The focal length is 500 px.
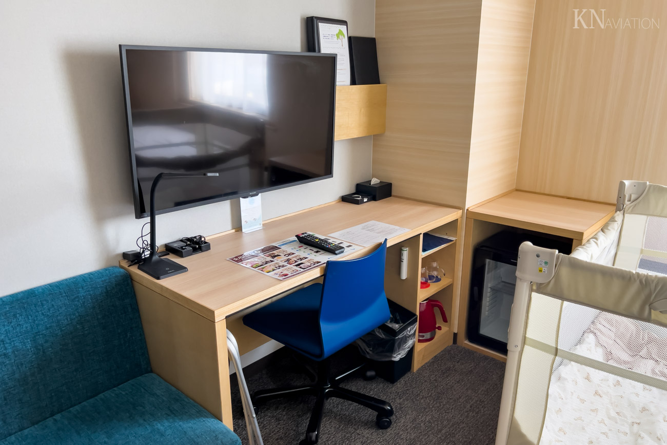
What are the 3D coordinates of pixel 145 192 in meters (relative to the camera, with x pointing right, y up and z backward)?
(-0.66, 0.11, -1.75)

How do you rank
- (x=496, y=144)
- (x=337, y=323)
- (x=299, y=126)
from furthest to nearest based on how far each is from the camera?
(x=496, y=144), (x=299, y=126), (x=337, y=323)

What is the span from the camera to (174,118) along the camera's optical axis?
177 centimetres

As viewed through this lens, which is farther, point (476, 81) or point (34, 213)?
point (476, 81)

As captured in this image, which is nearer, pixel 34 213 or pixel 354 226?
pixel 34 213

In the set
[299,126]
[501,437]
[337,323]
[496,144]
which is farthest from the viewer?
[496,144]

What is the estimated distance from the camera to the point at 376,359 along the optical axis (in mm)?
2373

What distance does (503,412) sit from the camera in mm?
1474

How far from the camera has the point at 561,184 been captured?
9.20ft

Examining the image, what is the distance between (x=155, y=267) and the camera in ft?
5.82

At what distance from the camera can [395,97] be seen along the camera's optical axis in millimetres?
2701

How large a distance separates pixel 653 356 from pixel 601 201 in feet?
5.33

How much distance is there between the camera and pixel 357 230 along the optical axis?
87.8 inches

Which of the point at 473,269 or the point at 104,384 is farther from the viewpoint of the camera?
the point at 473,269

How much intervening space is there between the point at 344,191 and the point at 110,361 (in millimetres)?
1490

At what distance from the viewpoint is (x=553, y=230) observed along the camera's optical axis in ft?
7.48

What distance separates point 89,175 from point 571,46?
2420 millimetres

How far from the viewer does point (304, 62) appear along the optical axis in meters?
2.18

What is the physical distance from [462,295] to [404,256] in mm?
510

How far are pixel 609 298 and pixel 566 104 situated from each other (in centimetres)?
176

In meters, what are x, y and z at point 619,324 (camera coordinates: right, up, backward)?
(0.94, -0.34, -1.64)

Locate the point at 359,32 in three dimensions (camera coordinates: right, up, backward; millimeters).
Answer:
(138, 1011, -2637)

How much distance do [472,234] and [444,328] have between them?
564mm
